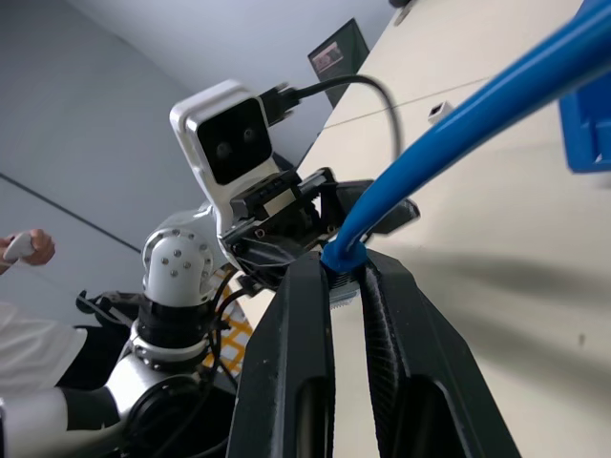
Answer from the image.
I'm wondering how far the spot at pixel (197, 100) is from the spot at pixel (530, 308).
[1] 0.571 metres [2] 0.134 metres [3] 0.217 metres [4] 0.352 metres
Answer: 3
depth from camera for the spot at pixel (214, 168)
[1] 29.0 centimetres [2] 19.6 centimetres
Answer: 2
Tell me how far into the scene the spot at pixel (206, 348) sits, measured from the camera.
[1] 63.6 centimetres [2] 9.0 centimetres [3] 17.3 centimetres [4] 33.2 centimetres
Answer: 4
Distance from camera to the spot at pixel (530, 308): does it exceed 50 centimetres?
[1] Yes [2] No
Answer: 2
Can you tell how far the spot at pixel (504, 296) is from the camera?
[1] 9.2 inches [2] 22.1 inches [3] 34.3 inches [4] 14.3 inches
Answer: 1
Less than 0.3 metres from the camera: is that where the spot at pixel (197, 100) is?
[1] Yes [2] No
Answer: 1
